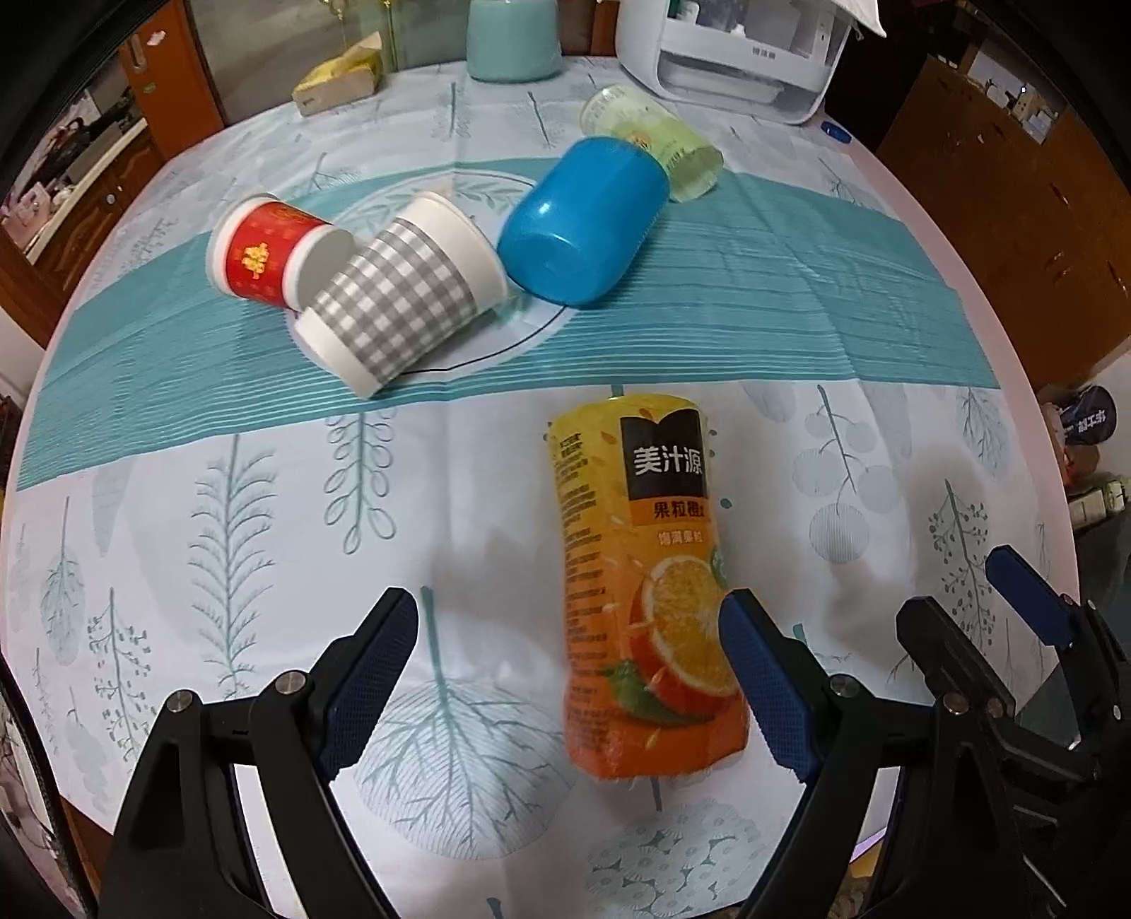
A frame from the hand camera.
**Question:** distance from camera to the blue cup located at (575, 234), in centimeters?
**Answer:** 18.0 centimeters

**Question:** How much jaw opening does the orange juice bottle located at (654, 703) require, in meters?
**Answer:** 0.051 meters

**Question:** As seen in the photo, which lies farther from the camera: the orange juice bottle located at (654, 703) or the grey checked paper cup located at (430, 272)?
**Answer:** The grey checked paper cup

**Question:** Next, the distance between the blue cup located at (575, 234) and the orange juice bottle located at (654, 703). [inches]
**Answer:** 7.6 inches

